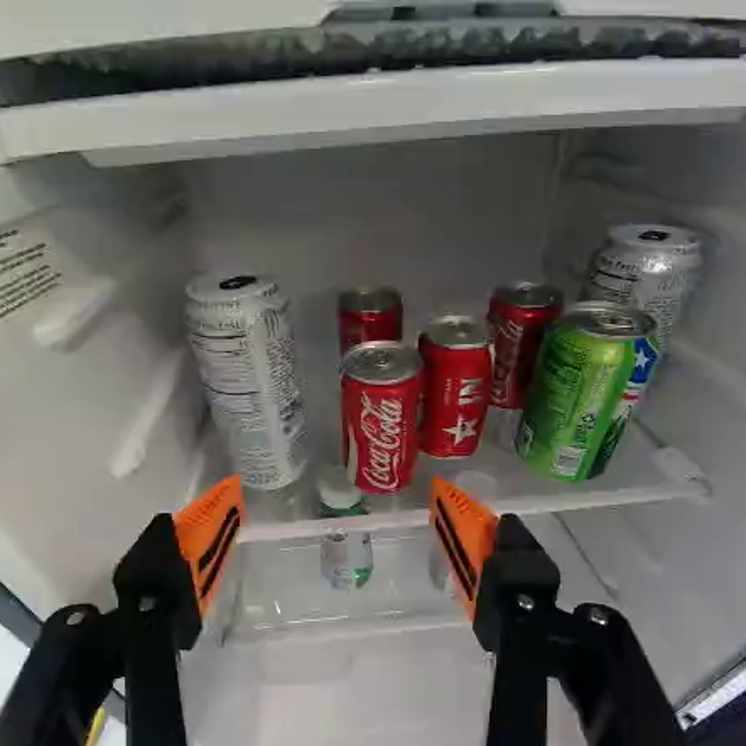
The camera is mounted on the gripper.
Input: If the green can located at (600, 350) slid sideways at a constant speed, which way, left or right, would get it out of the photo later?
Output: left
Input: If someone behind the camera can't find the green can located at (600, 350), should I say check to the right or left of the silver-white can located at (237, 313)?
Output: right
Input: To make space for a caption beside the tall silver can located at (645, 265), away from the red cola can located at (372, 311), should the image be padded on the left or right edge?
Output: right
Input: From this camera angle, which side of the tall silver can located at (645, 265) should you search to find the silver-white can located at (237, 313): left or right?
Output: left
